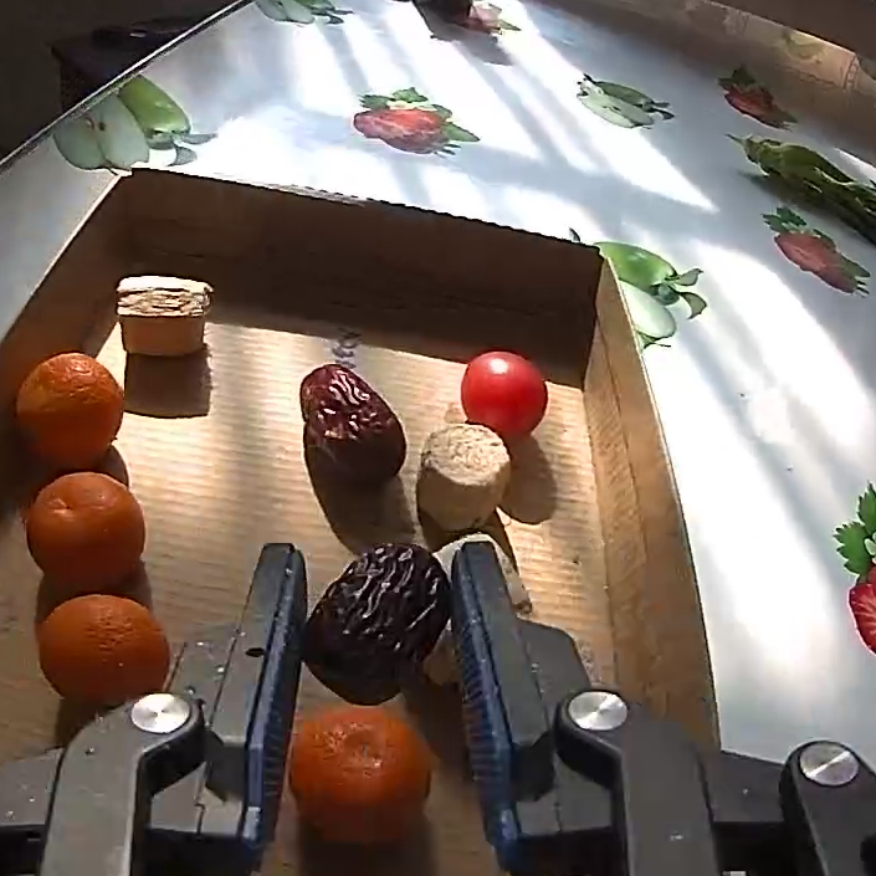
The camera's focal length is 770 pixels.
(1) If the dark wrinkled date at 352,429 were packed so it is in the same image column as the tomato at 503,395, would that mean pushing it left?
Solution: no
(2) If the picture were reflected across its vertical centre line, is the tomato at 503,395 then to the right or left of the dark wrinkled date?
Solution: left
